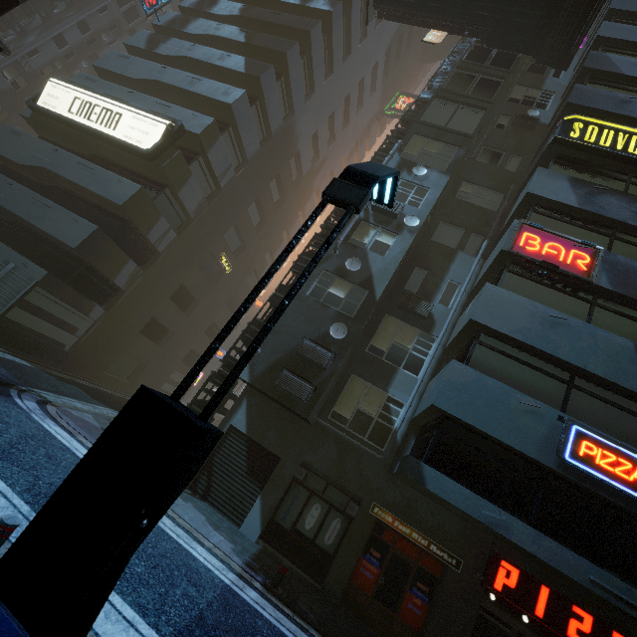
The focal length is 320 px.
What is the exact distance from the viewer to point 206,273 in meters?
24.8

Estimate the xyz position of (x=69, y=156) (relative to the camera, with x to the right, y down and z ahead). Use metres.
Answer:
(-13.91, -9.02, 17.77)

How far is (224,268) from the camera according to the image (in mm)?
25328

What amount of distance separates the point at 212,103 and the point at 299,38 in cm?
903

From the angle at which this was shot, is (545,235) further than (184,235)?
No

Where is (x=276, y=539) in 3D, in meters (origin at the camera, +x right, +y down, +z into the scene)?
(-1.40, 7.32, 10.52)

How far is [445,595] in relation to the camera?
9344mm

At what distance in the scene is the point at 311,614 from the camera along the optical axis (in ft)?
26.4

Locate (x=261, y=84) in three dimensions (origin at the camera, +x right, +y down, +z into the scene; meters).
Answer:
(-3.64, -14.91, 20.27)

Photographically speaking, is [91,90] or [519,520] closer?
[519,520]

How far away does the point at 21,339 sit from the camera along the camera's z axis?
14516 mm

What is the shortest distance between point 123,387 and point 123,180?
13.3 meters

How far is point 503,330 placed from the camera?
377 inches

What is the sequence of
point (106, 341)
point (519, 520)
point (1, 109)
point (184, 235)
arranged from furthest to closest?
point (1, 109) > point (184, 235) > point (106, 341) > point (519, 520)

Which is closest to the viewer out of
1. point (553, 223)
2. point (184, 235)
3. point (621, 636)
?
point (621, 636)

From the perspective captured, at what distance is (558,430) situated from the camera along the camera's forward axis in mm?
8312

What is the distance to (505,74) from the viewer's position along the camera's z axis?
17.5 m

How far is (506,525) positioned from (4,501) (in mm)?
10097

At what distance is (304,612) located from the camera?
7922mm

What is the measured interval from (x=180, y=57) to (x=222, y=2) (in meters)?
7.56

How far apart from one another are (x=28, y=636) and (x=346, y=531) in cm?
1086

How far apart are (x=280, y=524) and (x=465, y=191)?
1686 centimetres

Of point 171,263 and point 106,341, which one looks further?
point 171,263
